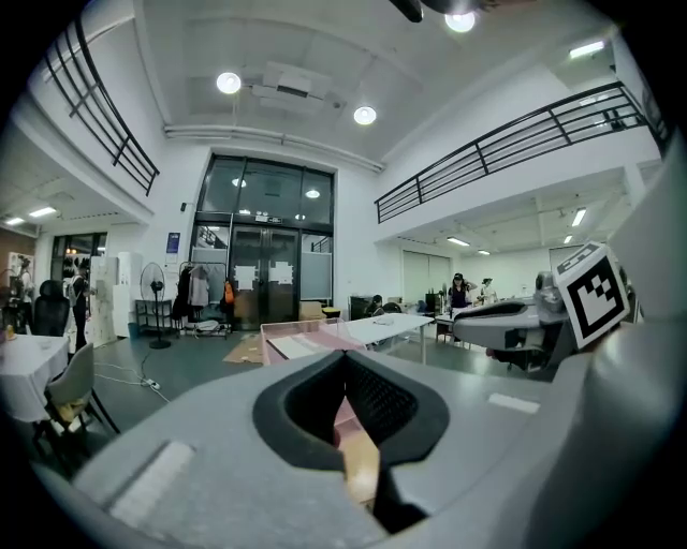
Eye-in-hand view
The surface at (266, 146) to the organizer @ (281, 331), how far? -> about 15.5 feet
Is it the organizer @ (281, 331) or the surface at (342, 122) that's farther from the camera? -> the surface at (342, 122)
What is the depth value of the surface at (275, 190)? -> about 12.3 feet
